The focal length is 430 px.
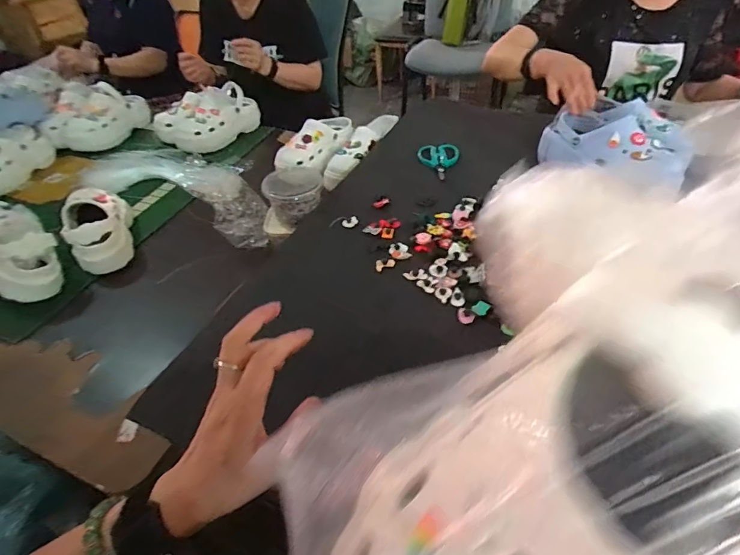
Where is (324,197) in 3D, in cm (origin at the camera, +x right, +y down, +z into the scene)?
(-8.7, -15.4, 83.2)

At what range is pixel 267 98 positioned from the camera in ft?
4.306

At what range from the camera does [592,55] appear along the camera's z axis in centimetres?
102.1

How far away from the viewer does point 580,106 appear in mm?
796

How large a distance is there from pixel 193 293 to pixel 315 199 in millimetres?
306

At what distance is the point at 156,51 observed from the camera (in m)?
1.599

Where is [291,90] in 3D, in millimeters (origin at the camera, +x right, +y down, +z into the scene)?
(-248, -592, 1369)

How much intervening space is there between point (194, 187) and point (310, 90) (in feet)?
2.024

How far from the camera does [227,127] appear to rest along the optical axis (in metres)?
1.196

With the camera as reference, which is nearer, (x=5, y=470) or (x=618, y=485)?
(x=618, y=485)

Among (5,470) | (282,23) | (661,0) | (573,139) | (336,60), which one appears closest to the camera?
(5,470)

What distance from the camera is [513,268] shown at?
0.262 metres

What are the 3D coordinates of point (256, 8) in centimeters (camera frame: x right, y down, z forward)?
(-35.7, -84.2, 135.5)

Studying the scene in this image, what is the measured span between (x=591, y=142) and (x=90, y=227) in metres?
0.925

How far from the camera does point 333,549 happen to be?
0.205m

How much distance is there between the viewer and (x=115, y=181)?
1.002 meters

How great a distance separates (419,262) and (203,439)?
0.436m

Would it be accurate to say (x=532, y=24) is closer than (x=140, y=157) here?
Yes

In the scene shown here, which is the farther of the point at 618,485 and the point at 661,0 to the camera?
the point at 661,0

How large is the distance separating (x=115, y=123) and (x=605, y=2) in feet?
4.179

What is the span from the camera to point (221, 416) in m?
0.312

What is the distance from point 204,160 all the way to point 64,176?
34.6 centimetres

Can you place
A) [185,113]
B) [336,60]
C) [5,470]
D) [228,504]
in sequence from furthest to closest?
[336,60] > [185,113] > [5,470] > [228,504]
